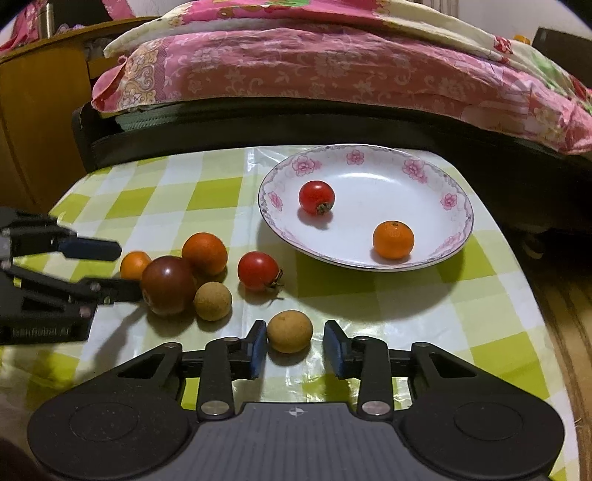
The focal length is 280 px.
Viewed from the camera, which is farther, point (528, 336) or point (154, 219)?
point (154, 219)

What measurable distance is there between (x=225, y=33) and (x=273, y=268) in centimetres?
33.1

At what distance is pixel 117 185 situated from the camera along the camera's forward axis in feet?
1.005

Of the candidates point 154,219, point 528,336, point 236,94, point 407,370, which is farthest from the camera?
point 236,94

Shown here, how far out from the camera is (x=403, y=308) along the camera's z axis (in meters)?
0.177

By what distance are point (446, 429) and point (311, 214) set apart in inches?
8.22

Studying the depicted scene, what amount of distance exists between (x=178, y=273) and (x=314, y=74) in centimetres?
27.9

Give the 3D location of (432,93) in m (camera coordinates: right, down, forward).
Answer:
(0.174, -0.217, 0.275)

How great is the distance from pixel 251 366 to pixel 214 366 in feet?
0.069

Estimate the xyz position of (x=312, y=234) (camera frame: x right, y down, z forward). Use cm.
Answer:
(1.2, -2.2, 22.1)

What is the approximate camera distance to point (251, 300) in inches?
7.44

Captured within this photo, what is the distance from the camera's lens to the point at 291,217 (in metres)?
0.230

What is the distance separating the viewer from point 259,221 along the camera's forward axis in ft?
0.815

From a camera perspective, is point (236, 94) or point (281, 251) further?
point (236, 94)

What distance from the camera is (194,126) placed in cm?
31.8

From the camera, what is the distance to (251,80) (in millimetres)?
284

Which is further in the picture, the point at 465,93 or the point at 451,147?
the point at 451,147

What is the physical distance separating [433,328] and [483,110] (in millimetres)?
321

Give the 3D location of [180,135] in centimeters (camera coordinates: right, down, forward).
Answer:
(-16.2, -17.4, 32.7)

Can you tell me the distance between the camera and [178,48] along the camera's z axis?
0.266 metres

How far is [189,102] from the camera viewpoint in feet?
1.032

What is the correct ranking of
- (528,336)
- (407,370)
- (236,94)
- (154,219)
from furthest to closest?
(236,94) > (154,219) > (528,336) > (407,370)

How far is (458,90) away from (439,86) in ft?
0.096
